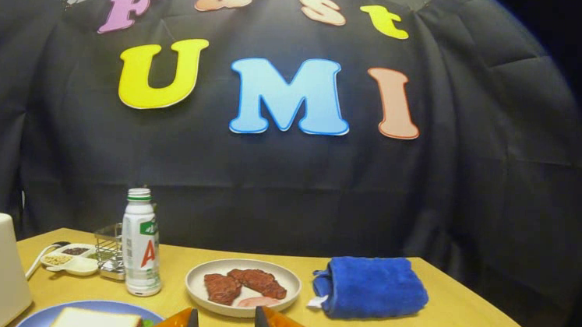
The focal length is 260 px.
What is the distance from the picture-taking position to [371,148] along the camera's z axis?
80.6cm

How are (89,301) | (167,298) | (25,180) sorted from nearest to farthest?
(89,301)
(167,298)
(25,180)

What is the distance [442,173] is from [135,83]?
1.149 m

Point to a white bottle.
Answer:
[141,242]

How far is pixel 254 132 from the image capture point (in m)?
0.753

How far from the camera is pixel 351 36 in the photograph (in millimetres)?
864

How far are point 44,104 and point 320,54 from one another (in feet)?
3.458

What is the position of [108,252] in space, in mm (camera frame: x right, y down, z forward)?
(-340, 185, 364)

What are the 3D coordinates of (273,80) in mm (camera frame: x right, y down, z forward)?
(-42, -305, 781)

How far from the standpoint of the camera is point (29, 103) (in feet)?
1.997

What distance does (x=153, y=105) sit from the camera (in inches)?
28.31

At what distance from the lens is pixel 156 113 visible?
71.7cm

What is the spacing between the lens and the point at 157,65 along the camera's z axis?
74.3cm

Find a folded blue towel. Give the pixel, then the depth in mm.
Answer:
(370, 286), 356 mm

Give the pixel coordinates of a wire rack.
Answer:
(108, 250)

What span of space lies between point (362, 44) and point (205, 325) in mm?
1072

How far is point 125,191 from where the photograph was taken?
0.667m

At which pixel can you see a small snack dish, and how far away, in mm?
[69,258], 353 mm

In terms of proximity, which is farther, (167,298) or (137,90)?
(137,90)

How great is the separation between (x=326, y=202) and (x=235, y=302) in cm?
47.2

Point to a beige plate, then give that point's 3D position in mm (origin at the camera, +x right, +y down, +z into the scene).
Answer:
(200, 274), at (-168, 245, 425)

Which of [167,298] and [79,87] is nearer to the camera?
[167,298]
